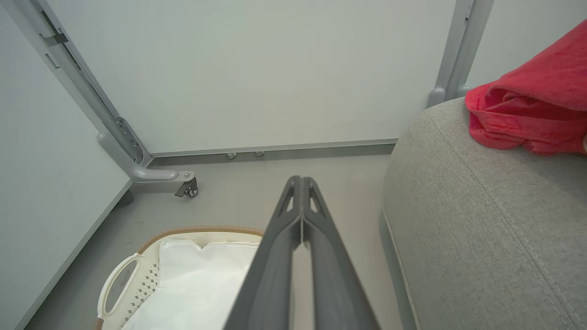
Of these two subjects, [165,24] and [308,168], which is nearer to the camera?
[165,24]

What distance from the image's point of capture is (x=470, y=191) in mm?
240

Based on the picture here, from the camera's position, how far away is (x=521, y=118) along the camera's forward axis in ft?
0.70

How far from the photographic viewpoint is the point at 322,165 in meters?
0.76

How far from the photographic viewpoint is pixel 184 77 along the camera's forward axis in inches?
24.46

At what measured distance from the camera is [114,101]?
2.247ft

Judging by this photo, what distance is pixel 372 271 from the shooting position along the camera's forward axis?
0.49m

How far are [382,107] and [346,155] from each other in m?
0.21

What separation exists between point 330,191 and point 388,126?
10.37 inches

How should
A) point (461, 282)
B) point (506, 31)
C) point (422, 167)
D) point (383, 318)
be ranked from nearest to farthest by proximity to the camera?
point (461, 282)
point (422, 167)
point (383, 318)
point (506, 31)

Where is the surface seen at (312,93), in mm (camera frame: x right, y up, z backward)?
(52, 198, -626)

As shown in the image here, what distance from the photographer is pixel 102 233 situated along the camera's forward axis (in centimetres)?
68.0

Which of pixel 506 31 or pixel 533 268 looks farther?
pixel 506 31

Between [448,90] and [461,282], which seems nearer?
[461,282]

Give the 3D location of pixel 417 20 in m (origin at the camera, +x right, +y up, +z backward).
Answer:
(0.279, 0.325, -0.494)

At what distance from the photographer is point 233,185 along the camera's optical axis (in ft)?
2.47

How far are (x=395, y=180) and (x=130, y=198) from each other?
0.83 meters

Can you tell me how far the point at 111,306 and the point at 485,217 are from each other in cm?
57.8

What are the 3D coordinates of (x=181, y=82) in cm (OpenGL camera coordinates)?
(-31.8, 23.4, -63.1)

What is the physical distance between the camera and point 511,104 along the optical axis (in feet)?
0.72

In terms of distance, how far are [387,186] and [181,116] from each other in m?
0.63

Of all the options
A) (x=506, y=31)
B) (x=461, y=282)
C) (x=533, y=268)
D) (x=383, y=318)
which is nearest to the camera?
(x=533, y=268)

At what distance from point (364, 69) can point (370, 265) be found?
477 millimetres
